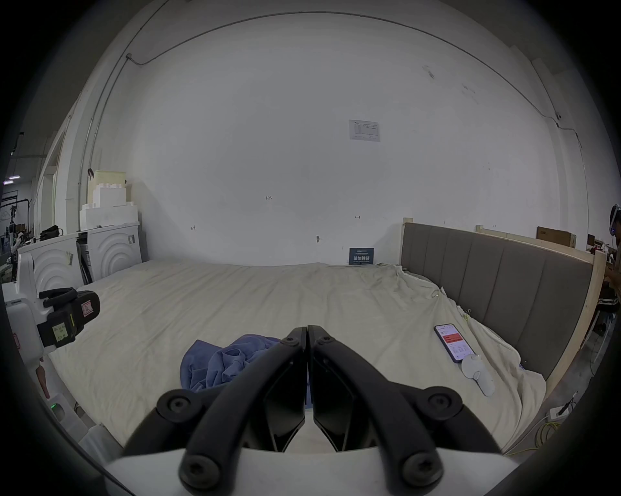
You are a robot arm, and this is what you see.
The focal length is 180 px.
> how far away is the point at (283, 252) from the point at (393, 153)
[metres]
1.07
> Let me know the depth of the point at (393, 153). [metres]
1.13
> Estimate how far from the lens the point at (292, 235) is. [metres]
1.25
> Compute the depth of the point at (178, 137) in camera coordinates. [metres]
1.10
